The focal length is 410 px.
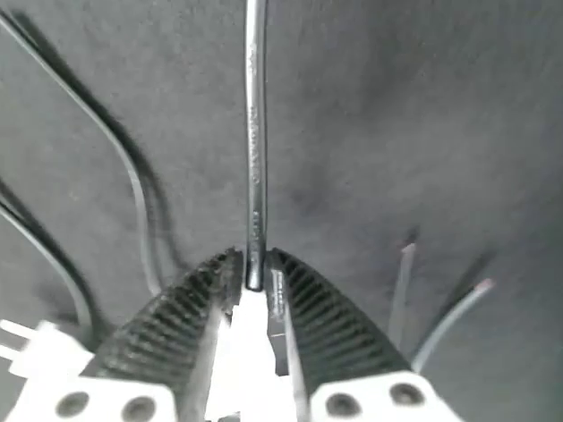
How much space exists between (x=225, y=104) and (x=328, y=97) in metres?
0.04

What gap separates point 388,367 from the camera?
8.5cm

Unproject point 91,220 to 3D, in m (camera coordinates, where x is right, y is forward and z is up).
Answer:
(-0.082, 0.177, -0.004)

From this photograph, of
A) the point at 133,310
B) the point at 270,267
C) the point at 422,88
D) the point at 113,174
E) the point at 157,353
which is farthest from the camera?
the point at 133,310

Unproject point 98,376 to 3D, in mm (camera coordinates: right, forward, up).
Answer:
(-36, 81, -33)

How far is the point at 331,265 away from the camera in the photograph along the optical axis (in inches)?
6.95

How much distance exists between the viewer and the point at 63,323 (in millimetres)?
205

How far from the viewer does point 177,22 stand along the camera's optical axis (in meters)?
0.14

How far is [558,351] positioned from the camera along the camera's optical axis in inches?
7.40

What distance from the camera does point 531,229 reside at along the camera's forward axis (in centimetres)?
16.2

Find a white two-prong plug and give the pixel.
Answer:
(248, 341)

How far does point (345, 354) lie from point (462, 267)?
0.10 m

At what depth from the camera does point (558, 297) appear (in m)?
0.17

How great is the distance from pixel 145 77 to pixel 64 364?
0.485 feet

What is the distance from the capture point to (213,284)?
4.38 inches

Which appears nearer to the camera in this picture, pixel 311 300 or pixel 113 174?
pixel 311 300

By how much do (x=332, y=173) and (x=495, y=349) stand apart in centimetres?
11.5

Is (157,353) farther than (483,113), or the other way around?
(483,113)
